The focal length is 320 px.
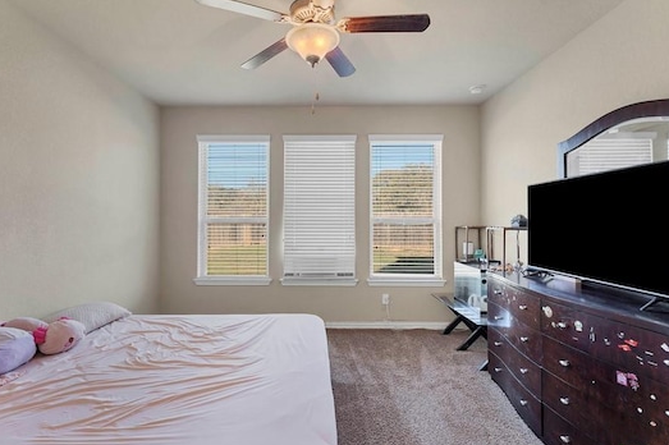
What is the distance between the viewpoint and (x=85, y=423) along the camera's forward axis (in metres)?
1.21

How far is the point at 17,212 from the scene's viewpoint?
6.50 ft

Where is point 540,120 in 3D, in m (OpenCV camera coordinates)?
(1.80, -0.90, 2.93)

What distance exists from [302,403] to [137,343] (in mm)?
1299

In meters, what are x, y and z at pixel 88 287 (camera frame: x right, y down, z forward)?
(-2.14, 0.56, 2.67)

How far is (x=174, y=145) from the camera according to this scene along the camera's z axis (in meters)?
3.88

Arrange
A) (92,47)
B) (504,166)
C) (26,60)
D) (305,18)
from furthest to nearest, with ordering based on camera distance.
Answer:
(504,166)
(92,47)
(26,60)
(305,18)

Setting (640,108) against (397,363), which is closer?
(640,108)

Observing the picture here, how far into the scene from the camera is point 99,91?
2723mm

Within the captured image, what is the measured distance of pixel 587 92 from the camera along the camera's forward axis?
2.42m

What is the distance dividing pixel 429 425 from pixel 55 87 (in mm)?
3614

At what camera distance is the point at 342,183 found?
401 centimetres

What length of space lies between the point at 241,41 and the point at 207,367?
229 cm

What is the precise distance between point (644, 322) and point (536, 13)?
1953 mm

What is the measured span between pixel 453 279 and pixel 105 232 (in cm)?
384

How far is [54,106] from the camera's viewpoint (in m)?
2.26

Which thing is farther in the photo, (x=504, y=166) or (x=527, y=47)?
(x=504, y=166)

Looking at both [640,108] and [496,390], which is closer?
[640,108]

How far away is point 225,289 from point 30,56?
286cm

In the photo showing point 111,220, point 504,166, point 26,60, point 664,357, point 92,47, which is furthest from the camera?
point 504,166

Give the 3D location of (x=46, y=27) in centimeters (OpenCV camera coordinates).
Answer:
(-209, -142, 213)

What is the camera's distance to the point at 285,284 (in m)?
3.99

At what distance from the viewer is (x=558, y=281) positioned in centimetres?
234
